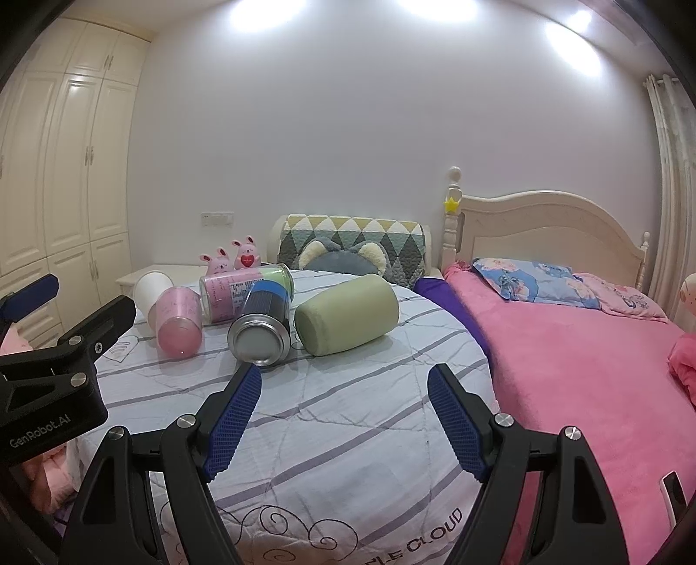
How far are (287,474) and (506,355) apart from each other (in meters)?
0.611

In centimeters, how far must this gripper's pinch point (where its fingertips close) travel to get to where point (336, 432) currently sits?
8.5

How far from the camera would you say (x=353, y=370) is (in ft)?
0.862

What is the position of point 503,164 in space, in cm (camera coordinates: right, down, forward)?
(82.3, -68.5, 107.7)

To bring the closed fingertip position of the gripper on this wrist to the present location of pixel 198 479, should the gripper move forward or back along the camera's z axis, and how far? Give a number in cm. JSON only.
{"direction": "back", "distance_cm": 8.1}

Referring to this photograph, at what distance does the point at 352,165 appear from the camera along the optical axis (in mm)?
1215

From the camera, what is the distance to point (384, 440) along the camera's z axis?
0.177 meters

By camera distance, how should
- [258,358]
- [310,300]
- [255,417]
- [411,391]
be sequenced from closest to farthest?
[255,417] < [411,391] < [258,358] < [310,300]

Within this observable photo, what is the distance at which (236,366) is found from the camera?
0.849 feet

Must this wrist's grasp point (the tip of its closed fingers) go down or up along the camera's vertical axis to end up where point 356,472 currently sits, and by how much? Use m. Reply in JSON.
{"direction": "down", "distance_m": 0.078}

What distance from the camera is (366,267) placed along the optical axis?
104.5cm

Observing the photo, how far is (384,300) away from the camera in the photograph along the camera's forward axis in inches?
11.81

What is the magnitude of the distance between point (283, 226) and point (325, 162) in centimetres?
39.3

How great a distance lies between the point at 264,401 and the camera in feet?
0.707

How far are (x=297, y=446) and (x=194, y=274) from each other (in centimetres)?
147.4

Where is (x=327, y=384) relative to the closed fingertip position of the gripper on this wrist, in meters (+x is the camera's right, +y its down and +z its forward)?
(-0.016, 0.045, 0.112)

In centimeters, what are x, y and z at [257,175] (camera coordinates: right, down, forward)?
(-46.5, -66.3, 130.0)

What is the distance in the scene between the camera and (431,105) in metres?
1.035

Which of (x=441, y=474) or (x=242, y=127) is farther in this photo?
(x=242, y=127)

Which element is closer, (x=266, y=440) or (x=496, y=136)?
(x=266, y=440)

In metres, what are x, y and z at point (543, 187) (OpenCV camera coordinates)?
(1.091, -0.597, 1.068)

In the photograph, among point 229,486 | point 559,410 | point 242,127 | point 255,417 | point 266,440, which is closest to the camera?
point 229,486

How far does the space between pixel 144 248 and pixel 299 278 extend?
1.757 metres

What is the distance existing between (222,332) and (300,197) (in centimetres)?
113.8

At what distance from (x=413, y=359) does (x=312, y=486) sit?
0.598ft

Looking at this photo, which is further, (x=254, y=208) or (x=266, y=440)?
(x=254, y=208)

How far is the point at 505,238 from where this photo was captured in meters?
1.185
